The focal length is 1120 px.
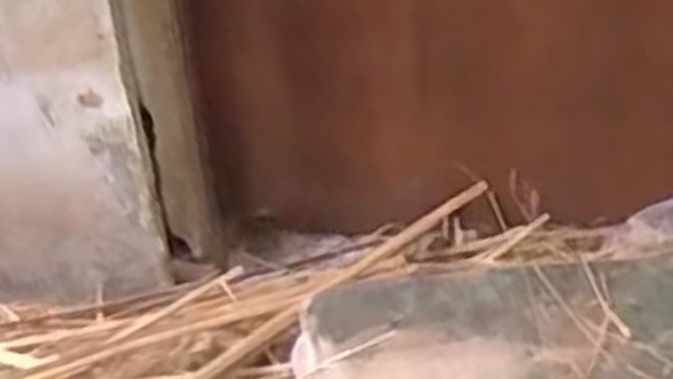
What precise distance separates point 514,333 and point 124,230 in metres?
0.465

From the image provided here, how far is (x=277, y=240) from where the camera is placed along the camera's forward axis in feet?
4.704

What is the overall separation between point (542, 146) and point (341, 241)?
0.276m

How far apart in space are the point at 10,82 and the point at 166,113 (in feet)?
0.568

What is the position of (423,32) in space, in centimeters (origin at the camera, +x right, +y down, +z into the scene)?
(9.5, -17.2, 125.6)

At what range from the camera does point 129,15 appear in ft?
3.800

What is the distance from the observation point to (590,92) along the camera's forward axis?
126.1 cm

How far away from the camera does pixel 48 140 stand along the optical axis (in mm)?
1226

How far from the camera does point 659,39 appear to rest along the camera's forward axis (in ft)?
3.981

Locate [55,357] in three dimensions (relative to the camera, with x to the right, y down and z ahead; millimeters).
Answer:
(-316, 188, 1236)

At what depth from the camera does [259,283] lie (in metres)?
1.304

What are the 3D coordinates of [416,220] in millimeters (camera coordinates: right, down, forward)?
(97, 38, 1360)

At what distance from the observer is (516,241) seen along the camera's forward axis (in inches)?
53.28

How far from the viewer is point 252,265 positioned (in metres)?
1.360

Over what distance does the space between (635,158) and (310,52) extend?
0.393m

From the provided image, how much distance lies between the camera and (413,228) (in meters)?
1.361

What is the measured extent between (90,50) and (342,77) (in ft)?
1.007

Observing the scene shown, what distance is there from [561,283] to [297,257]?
0.356 metres
